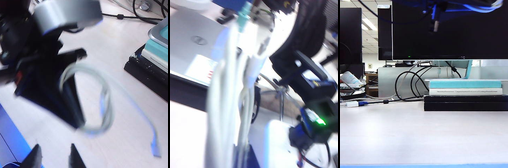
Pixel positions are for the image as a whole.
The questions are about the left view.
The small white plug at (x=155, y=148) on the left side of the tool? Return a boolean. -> False
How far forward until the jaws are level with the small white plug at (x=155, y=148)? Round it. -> 20 cm
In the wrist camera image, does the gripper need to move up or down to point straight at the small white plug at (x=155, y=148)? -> Down
